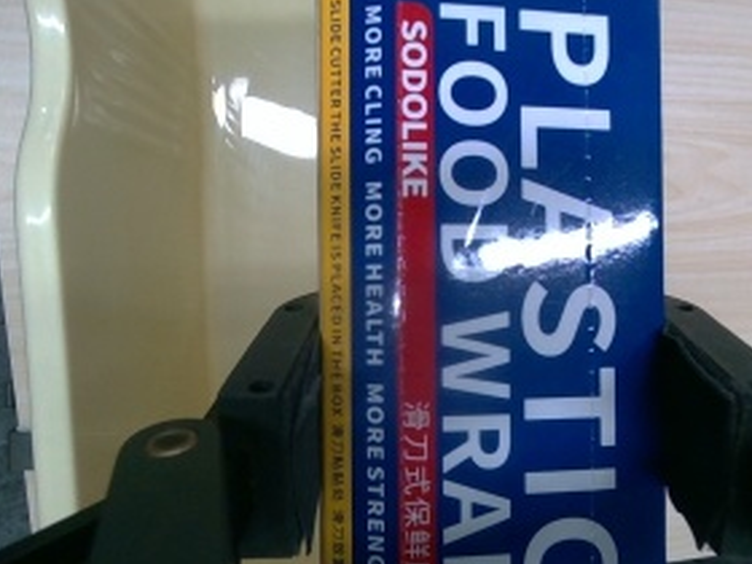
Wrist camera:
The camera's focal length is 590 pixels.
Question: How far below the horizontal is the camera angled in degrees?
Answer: 82 degrees

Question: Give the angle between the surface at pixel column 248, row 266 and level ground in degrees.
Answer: 7 degrees

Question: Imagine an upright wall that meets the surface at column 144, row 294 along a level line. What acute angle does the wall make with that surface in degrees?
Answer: 2 degrees

